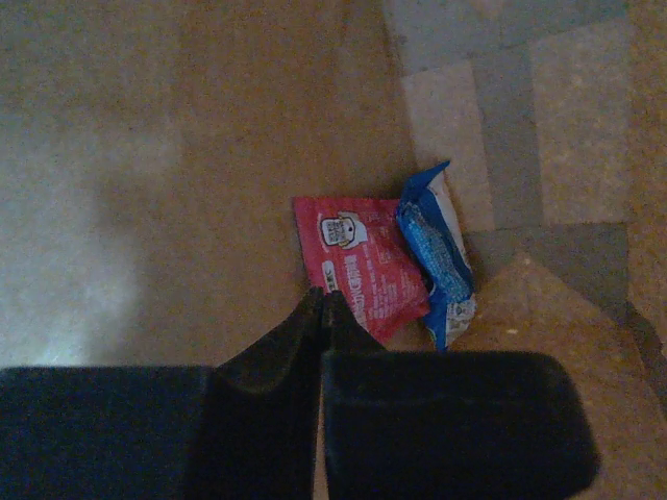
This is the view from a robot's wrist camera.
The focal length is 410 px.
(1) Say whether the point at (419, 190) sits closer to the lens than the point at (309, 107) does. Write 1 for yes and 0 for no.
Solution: 0
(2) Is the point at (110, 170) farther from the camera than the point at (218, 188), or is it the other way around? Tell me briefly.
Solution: The point at (218, 188).
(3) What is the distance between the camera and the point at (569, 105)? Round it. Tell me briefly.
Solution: About 21 cm from the camera.
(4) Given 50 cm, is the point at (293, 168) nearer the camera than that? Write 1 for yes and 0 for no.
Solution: 1
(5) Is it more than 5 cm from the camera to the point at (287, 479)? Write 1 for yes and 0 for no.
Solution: 1
